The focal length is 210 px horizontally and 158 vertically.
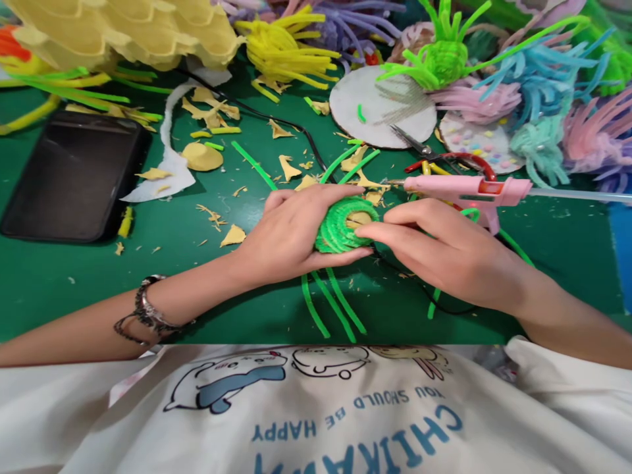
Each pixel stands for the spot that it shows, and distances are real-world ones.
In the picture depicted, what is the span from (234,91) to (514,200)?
339 mm

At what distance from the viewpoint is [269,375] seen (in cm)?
15.8

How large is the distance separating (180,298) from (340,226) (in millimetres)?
137

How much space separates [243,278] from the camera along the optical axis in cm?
16.4

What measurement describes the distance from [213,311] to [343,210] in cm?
17.9

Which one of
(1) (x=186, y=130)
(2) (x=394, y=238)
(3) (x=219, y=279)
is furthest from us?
(1) (x=186, y=130)

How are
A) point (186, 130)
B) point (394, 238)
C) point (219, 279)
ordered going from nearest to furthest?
point (394, 238) → point (219, 279) → point (186, 130)

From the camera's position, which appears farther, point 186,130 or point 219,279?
point 186,130

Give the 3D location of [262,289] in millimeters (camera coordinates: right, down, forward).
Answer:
(-52, 69, 217)

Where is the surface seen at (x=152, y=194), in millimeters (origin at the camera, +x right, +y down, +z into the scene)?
(-162, -57, 227)

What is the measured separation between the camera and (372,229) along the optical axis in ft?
0.413

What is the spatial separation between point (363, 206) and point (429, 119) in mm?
239

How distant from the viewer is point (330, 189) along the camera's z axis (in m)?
0.142

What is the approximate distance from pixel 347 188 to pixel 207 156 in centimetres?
16.9

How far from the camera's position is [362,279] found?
226 millimetres

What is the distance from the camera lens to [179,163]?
0.754 feet

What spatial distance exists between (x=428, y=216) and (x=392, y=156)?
0.203 metres

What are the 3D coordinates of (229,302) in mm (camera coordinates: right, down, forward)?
(-82, 84, 215)

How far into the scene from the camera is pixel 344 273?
0.226m

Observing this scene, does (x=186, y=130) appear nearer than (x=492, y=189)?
No

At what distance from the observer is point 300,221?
0.143 m

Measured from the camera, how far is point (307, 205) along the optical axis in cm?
14.1
